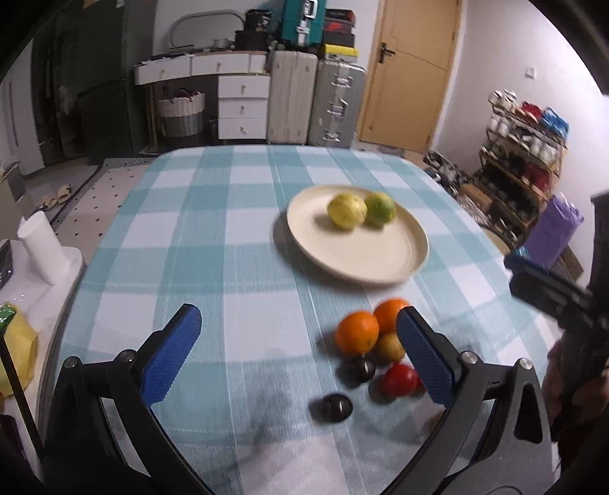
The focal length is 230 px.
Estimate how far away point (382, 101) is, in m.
2.127
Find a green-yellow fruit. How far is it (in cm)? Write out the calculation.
Position in the image: (380, 208)
Opposite edges: (380, 192), (380, 228)
Span in the image = 228 - 192 = 36 px
Physical span: about 6.0 cm
Distance = focal length * physical span / span in the image = 230 * 6.0 / 36 = 38.3 cm
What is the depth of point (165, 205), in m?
0.379
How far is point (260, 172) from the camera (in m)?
0.502
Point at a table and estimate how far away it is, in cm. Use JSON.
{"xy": [182, 229], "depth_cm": 33.8}
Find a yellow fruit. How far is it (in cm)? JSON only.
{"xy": [347, 209], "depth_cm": 34.4}
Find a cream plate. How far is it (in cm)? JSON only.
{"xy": [380, 262], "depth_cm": 33.1}
